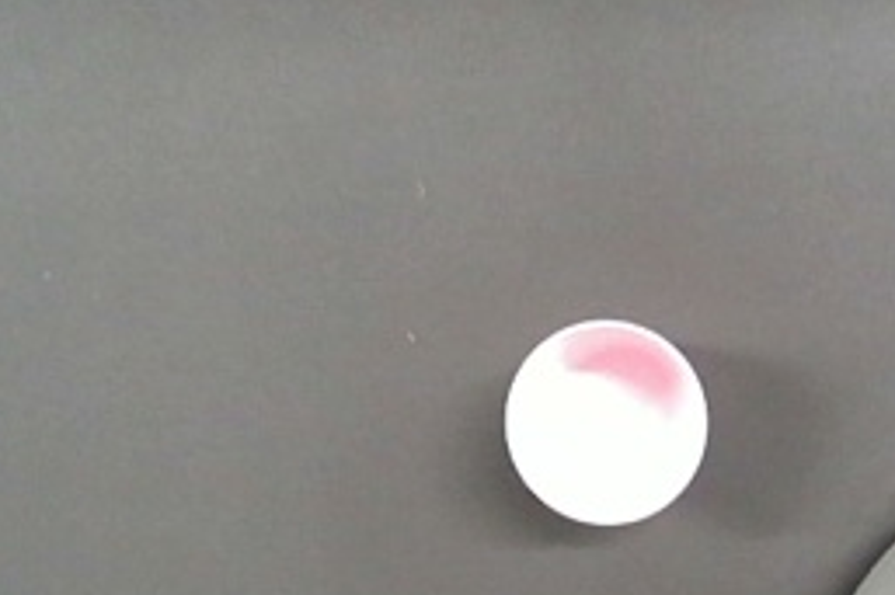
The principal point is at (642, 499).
<question>In the camera's frame, with x forward, y left, z up, what is the (x, y, z) position of the cup in centimetres?</question>
<answer>(54.8, 1.4, 3.1)</answer>
